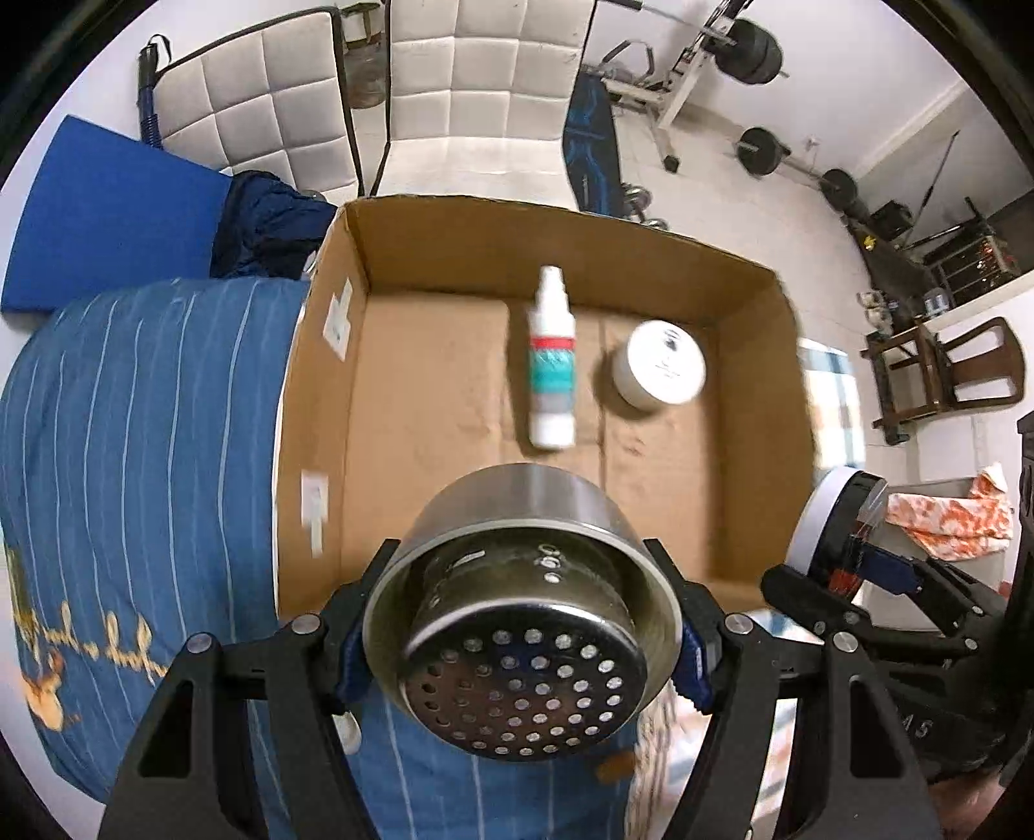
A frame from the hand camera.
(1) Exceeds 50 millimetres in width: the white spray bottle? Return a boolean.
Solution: False
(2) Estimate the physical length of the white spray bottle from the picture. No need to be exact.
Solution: ~135 millimetres.
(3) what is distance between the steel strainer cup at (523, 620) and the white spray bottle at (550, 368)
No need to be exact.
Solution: ~227 millimetres.
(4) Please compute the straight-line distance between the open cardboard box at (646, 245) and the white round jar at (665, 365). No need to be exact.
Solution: ~91 millimetres.
